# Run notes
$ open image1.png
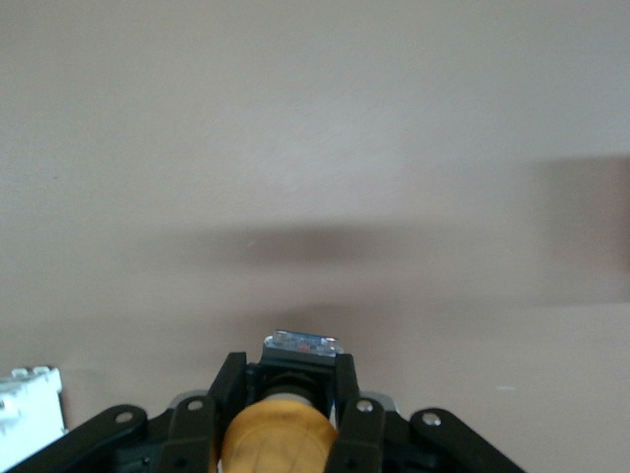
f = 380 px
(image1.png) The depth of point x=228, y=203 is 28.2 centimeters.
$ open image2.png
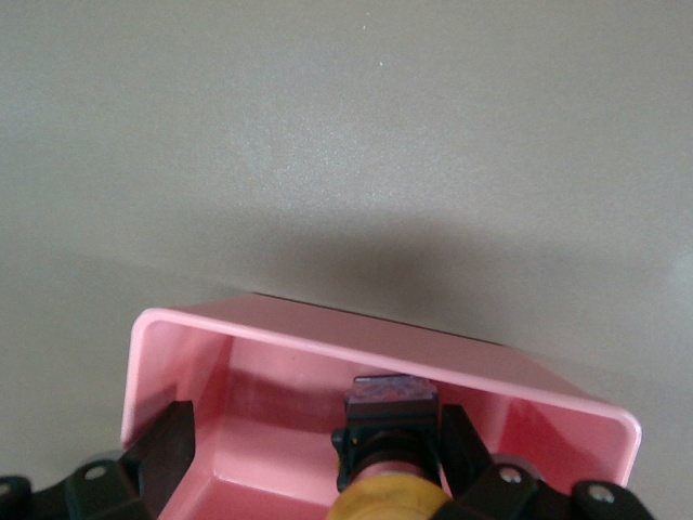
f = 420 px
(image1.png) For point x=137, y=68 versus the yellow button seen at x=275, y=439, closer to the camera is the yellow button seen at x=275, y=439.
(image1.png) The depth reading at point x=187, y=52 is 26.9 centimeters.
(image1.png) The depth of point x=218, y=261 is 28.7 centimeters.
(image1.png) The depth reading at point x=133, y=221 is 28.3 centimeters.
